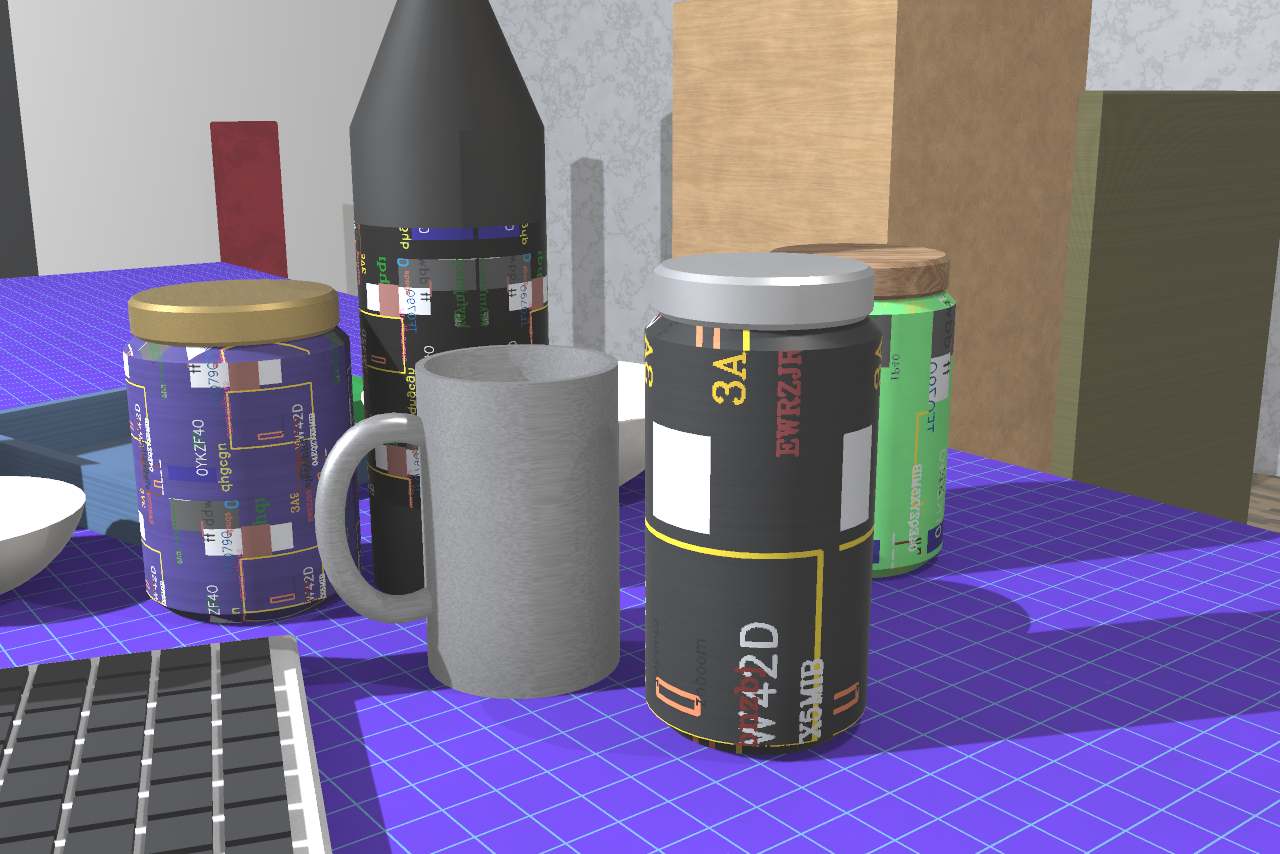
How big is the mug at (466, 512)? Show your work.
Real size ≈ 12.2 cm
Edge pixels: (466, 348), (468, 693)
Size in pixels = √((468 − 466)² + (693 − 348)²) = 345 px
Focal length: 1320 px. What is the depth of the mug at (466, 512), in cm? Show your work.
Depth = focal length × real size ÷ size in pixels = 1320 × 12.2 ÷ 345 = 46.7 cm
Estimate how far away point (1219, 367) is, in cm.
206.5
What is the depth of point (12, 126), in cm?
166.2
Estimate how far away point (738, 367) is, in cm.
37.2
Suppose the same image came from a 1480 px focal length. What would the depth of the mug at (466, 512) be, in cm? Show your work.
Depth = focal length × real size ÷ size in pixels = 1480 × 12.2 ÷ 345 = 52.3 cm
